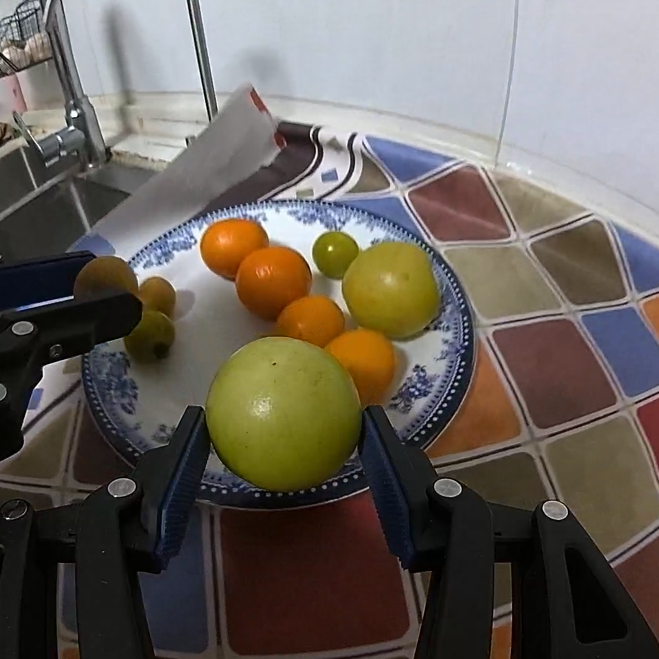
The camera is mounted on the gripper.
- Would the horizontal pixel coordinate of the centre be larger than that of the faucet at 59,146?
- Yes
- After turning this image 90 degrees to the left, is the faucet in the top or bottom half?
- Bottom
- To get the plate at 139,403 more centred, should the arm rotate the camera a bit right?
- No
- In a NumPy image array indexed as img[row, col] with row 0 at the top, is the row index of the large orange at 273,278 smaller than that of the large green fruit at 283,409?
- Yes
